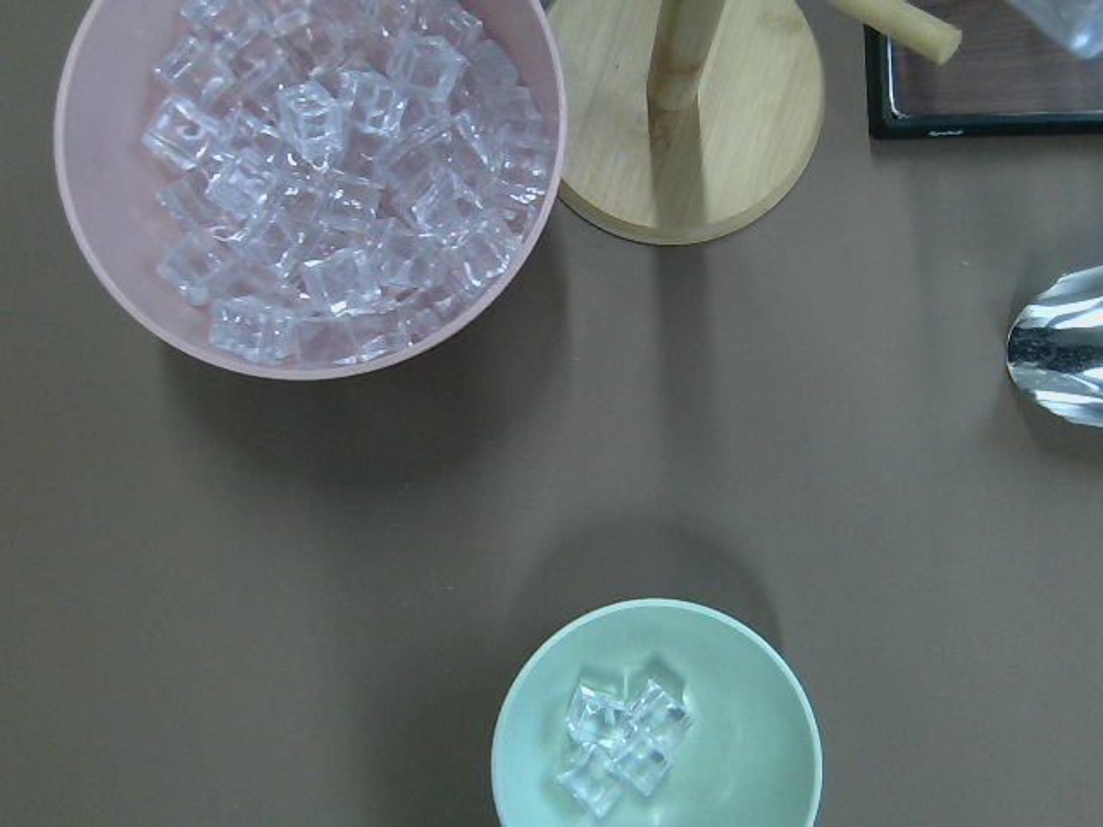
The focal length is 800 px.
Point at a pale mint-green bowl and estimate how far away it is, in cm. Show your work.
Location: (748, 765)
Edges: (500, 713), (812, 713)
Size in the image = 812 - 500 = 312 px
True size: about 13.1 cm
Depth = focal length * true size / size in the image = 800 * 13.1 / 312 = 33.6 cm
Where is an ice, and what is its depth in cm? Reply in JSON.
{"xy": [588, 779], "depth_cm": 37.4}
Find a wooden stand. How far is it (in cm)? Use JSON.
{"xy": [695, 95], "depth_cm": 38.6}
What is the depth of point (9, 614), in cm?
38.9
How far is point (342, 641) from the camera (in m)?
0.388
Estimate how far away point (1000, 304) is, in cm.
39.4
